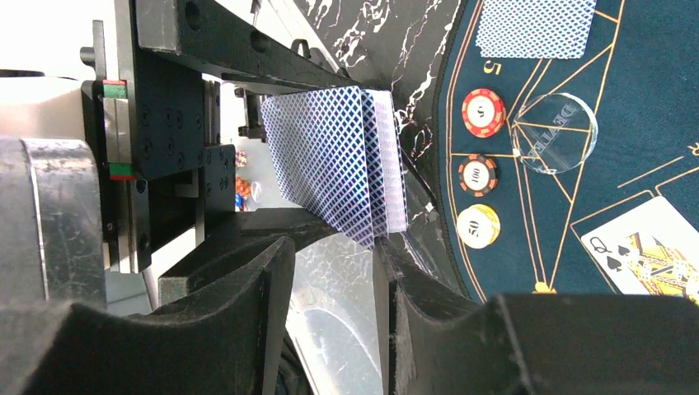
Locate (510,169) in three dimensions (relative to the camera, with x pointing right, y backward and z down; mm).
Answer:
(145, -321, -28)

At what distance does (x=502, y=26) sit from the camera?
302mm

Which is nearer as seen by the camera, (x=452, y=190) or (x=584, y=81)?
(x=584, y=81)

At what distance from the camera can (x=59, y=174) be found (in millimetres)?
60

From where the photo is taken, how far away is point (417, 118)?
405 mm

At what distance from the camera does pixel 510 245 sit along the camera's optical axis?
333 mm

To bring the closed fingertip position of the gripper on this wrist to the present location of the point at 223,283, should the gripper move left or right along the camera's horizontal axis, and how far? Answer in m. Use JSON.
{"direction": "left", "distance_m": 0.025}

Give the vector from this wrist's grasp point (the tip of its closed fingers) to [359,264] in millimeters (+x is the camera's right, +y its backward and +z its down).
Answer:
(23, -406, 81)

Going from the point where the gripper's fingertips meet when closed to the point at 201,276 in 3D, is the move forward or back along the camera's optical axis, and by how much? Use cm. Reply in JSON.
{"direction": "back", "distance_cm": 2.6}

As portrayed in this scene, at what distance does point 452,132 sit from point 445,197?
0.070m

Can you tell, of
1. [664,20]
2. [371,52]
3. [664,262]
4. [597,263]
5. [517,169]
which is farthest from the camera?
[371,52]

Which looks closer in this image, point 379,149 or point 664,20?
point 379,149

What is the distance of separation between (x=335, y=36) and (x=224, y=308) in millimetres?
498

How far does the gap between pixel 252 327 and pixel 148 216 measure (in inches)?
2.62

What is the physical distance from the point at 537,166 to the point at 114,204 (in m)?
0.298

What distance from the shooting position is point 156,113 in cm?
11.5

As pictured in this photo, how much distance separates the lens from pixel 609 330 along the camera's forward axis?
3.2cm

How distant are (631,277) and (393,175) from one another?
0.744 ft

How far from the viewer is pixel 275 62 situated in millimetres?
143

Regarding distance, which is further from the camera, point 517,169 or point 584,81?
point 517,169

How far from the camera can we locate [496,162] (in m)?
0.331

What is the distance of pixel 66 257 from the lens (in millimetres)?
62

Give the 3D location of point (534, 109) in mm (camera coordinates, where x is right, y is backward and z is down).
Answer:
(151, -290, -75)

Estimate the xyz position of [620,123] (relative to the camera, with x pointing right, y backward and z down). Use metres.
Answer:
(0.189, -0.247, -0.054)

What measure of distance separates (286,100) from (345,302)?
48.4cm

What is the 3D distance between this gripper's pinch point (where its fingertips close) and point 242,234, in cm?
4.4

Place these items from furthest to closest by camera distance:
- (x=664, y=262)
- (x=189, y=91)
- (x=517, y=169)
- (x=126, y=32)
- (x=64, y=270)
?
(x=517, y=169), (x=664, y=262), (x=189, y=91), (x=126, y=32), (x=64, y=270)
